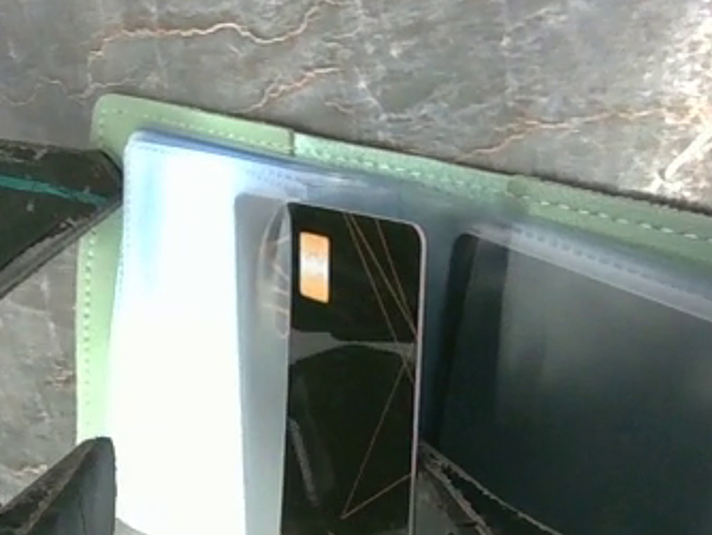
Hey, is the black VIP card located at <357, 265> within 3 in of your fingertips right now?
yep
